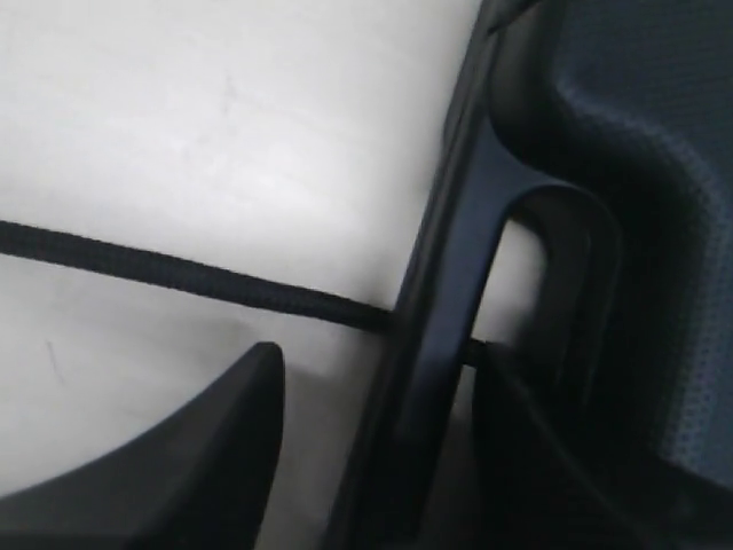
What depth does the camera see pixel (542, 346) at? 6.1 in
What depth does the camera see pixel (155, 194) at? 5.9 in
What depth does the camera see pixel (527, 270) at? 6.5 in
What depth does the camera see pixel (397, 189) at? 6.4 in
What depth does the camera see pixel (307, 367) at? 6.0 in
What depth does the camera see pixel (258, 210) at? 6.1 in
